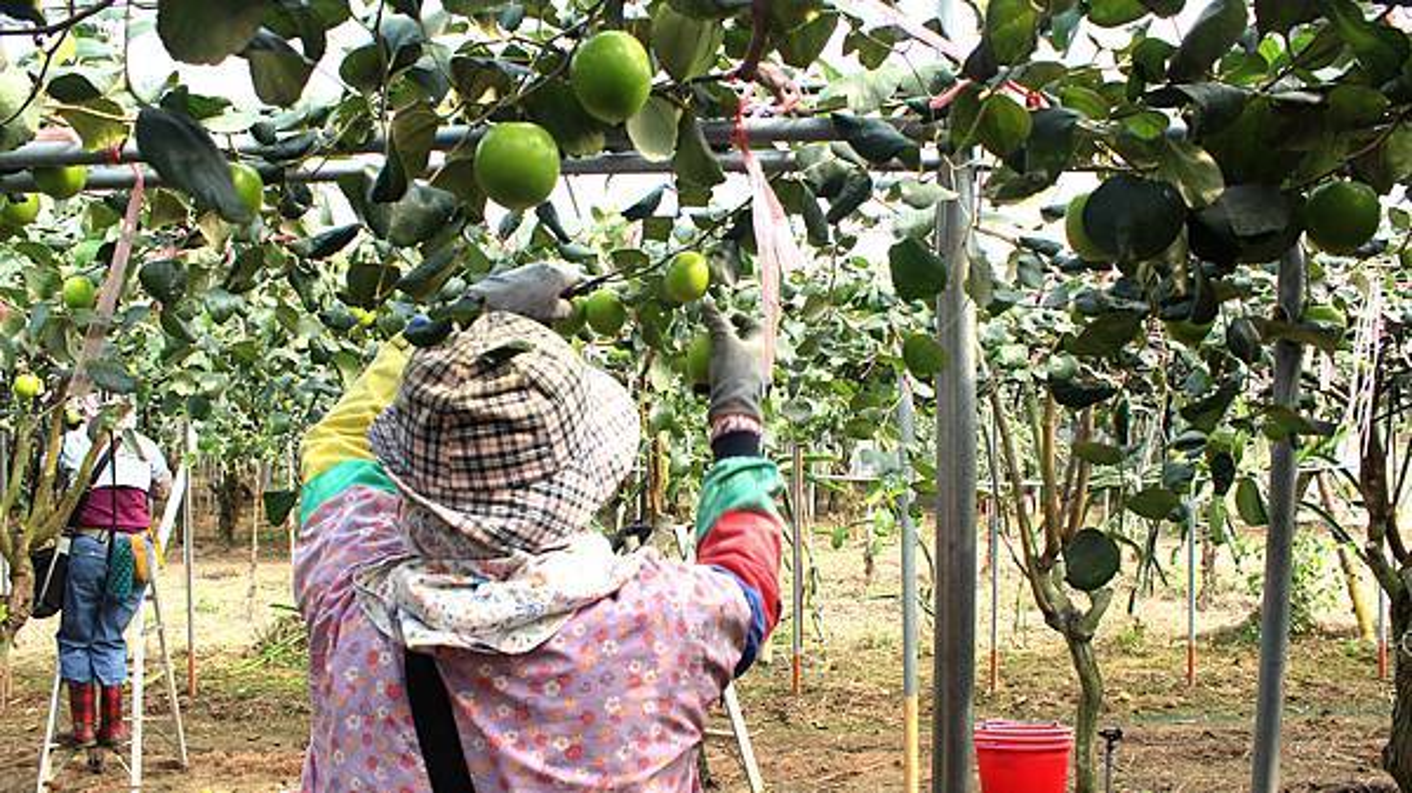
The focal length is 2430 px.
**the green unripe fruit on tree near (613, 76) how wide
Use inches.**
~2.9 in

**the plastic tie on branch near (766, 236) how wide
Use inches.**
~1.5 in

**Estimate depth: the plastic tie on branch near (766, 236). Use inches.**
~101.5 in

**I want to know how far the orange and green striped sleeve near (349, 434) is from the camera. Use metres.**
~2.954 m

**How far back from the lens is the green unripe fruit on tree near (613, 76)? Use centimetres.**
~222.3 cm

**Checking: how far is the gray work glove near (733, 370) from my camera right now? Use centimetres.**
~296.0 cm

